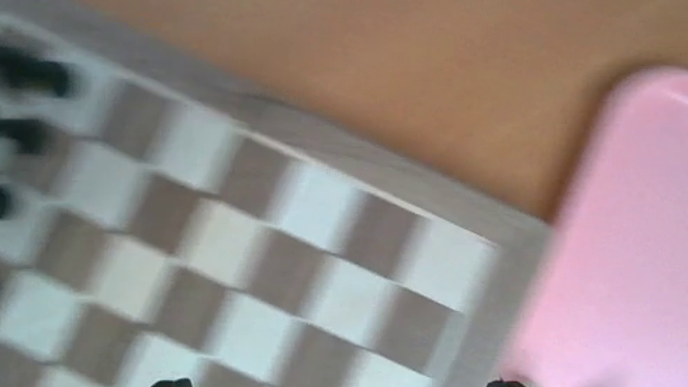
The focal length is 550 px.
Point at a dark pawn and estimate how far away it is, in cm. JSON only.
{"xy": [18, 66], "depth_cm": 23.2}
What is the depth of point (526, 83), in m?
0.268
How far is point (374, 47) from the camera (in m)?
0.266
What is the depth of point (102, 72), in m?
0.237
